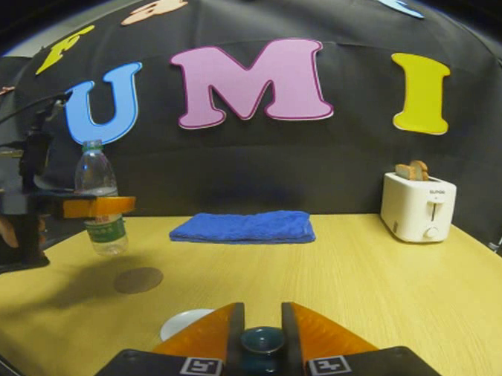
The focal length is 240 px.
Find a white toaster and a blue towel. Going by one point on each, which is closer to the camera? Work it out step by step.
White toaster: pixel (416, 200), depth ≈ 41.7 cm
Blue towel: pixel (271, 227), depth ≈ 58.4 cm
Compare the depths: 41.7 < 58.4
Closer to the camera: white toaster
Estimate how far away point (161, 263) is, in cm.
47.5
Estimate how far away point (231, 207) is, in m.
0.698
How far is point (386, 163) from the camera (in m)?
0.572
